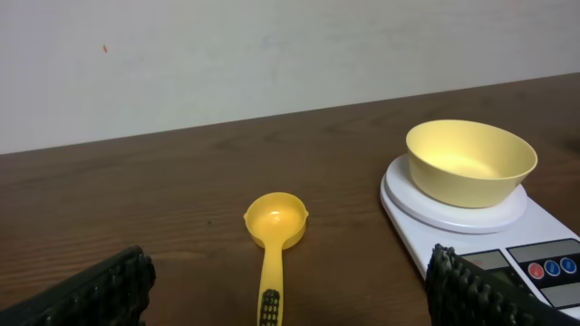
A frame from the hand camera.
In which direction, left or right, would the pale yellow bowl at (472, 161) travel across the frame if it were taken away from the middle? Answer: Right.
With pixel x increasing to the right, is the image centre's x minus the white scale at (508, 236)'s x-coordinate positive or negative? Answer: Negative.
